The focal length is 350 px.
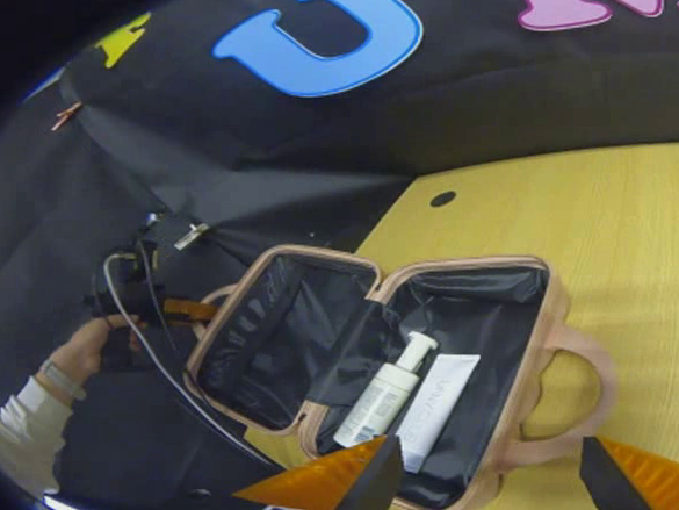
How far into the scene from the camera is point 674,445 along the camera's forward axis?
128mm

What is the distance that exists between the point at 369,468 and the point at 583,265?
345mm

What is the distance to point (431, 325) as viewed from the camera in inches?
16.18

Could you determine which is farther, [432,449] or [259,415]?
[259,415]

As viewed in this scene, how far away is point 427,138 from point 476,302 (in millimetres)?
401

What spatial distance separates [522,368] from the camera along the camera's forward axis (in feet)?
0.75

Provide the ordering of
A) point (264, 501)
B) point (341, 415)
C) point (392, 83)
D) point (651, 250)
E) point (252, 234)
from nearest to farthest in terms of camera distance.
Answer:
point (264, 501) < point (651, 250) < point (341, 415) < point (392, 83) < point (252, 234)

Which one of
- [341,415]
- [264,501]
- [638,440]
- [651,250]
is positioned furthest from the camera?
[341,415]

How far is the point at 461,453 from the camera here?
26.9cm

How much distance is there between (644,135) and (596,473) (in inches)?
22.65

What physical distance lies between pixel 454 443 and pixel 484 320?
0.16m

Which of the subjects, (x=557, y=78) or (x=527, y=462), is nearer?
(x=527, y=462)

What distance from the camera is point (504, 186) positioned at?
524mm

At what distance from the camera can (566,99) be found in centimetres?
41.0

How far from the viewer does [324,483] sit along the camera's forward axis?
3.78 inches

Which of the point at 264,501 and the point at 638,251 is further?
the point at 638,251

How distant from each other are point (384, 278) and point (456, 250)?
0.12 metres

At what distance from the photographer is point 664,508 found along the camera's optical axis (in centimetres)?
3.6

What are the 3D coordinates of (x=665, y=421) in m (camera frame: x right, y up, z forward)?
(0.240, -0.137, 0.149)

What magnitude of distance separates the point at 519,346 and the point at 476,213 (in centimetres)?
28.8

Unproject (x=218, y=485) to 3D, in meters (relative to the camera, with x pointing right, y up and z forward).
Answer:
(-0.364, -0.541, 0.612)

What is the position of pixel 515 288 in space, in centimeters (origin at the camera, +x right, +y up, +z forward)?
(18.2, -3.7, 33.1)

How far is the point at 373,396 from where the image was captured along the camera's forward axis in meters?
0.36
